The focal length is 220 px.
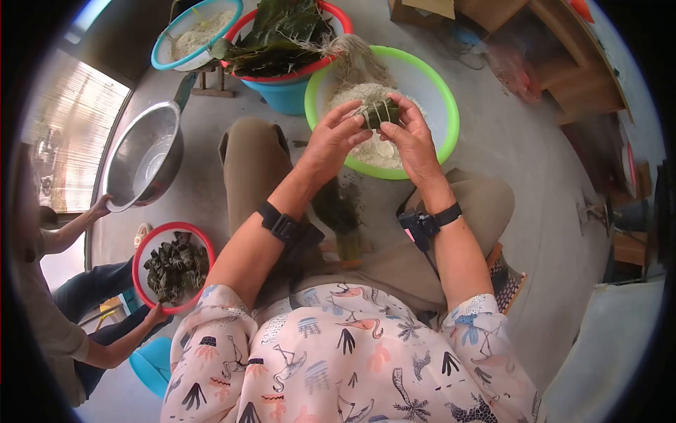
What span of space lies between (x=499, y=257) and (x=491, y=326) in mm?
436

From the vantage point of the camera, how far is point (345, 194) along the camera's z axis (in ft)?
2.717

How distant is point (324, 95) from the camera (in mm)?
486

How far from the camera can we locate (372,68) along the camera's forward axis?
19.65 inches

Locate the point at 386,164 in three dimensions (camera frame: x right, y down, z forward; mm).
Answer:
(112, -130, 541)

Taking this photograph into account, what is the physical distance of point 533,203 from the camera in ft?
3.100

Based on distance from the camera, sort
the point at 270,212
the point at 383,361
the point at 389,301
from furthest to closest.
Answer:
the point at 389,301 → the point at 270,212 → the point at 383,361

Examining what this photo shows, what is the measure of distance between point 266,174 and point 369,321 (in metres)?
0.249

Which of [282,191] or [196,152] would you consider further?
[196,152]

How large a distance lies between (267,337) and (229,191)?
0.802 ft

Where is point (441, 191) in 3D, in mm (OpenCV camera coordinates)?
(149, -35, 304)

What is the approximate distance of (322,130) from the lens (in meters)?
0.317

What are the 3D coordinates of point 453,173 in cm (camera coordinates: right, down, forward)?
(32.6, -12.2, 57.5)

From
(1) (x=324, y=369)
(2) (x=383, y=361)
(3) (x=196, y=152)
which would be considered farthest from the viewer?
(3) (x=196, y=152)

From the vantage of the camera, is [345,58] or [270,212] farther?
[345,58]

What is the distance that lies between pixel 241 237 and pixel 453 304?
35.7 centimetres

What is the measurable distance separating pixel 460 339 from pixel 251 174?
0.405 meters

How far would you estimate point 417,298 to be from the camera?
14.76 inches

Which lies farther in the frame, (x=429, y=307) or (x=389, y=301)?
(x=429, y=307)

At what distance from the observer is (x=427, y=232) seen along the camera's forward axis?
0.320 m

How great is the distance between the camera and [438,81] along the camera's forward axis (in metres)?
0.443

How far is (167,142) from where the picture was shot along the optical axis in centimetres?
65.3

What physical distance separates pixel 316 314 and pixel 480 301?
0.249 meters
